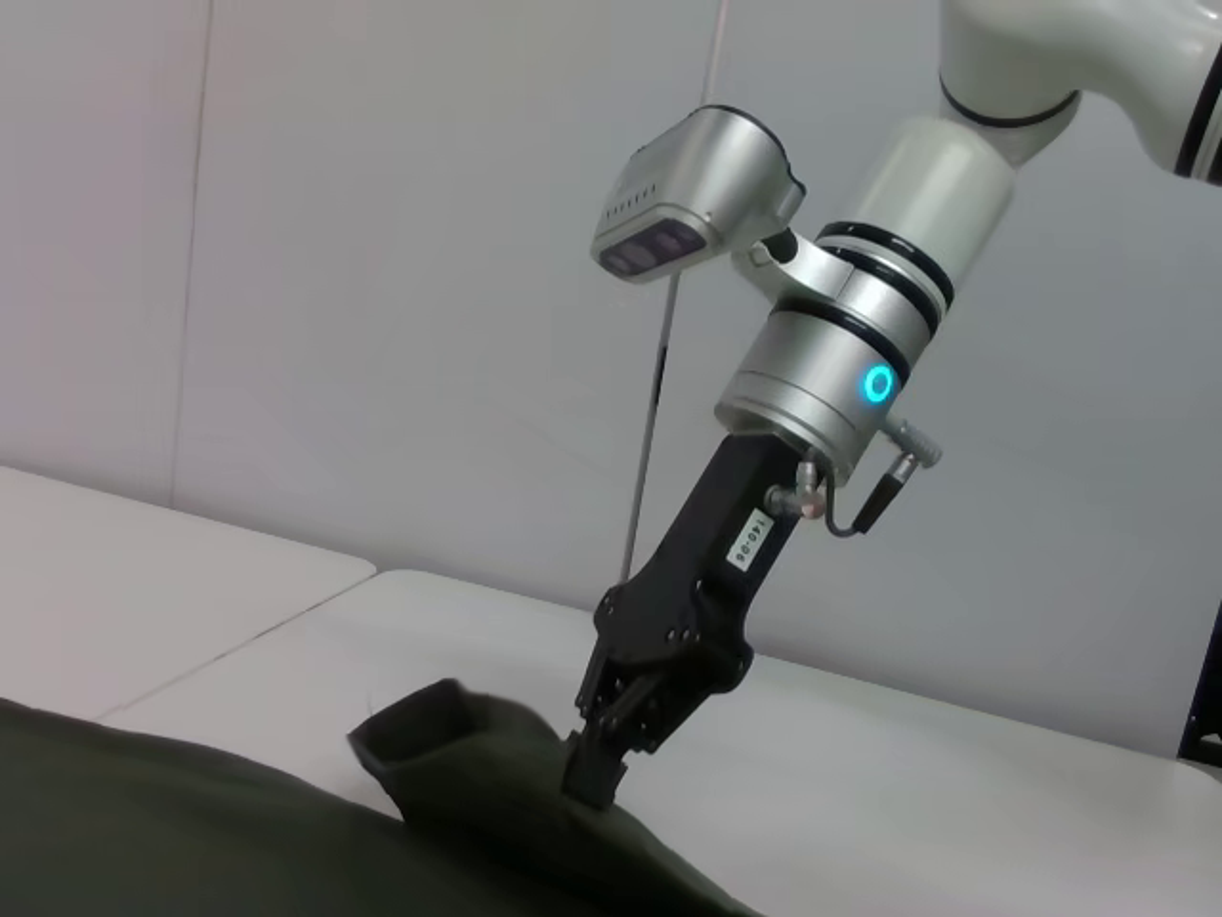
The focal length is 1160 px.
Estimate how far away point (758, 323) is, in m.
0.79
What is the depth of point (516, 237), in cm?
82.5
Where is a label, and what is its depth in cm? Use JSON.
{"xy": [753, 535], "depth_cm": 44.4}
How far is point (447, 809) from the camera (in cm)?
49.8
